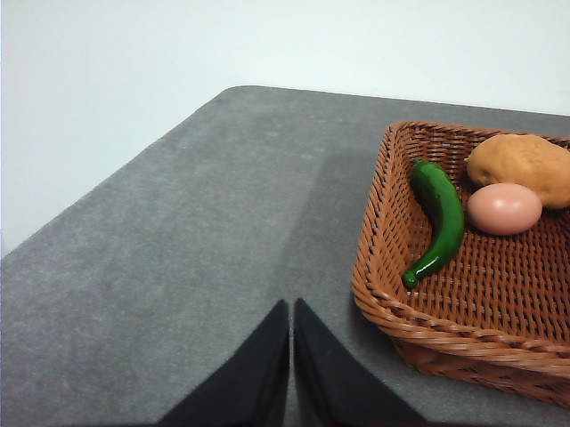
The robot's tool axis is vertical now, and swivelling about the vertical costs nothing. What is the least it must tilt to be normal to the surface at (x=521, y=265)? 3 degrees
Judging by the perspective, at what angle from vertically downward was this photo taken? 58 degrees
